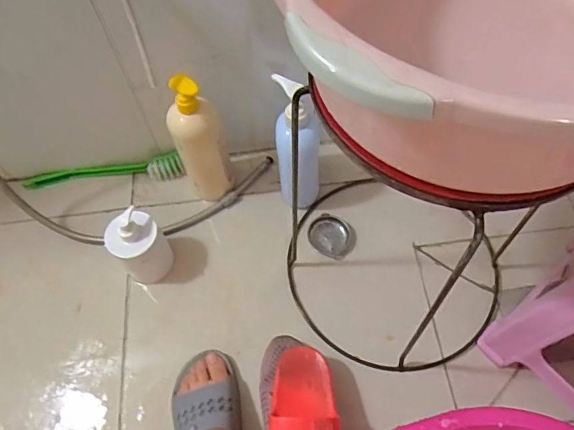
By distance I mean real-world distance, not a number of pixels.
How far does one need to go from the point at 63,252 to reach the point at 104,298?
0.127 m

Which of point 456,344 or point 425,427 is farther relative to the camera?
point 456,344

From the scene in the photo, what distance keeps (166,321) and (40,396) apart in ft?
0.713

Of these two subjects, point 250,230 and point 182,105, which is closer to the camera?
point 182,105

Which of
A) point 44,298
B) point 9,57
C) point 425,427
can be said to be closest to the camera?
point 425,427

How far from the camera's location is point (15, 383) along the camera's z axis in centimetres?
76.2

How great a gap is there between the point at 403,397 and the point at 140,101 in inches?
24.75

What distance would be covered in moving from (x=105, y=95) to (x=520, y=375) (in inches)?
32.16

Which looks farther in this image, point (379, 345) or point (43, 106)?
point (43, 106)

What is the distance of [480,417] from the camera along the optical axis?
532mm

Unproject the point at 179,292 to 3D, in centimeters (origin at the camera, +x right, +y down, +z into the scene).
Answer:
(-18.6, 13.5, 82.4)

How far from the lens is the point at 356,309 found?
0.790m

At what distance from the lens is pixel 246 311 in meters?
0.794

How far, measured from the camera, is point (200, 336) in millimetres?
778

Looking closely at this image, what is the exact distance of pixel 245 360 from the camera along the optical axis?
744 mm

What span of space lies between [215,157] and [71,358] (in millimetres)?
402

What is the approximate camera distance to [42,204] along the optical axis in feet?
3.061

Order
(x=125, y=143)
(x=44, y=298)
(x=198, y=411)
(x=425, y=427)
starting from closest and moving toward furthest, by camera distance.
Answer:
1. (x=425, y=427)
2. (x=198, y=411)
3. (x=44, y=298)
4. (x=125, y=143)

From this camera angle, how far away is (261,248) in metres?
0.842

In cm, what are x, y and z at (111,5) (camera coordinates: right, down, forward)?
(-24.0, -28.7, 65.3)

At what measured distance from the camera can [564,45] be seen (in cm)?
43.4

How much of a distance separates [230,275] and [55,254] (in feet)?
1.056

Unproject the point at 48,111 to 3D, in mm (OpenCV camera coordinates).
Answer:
(-423, -184, 844)
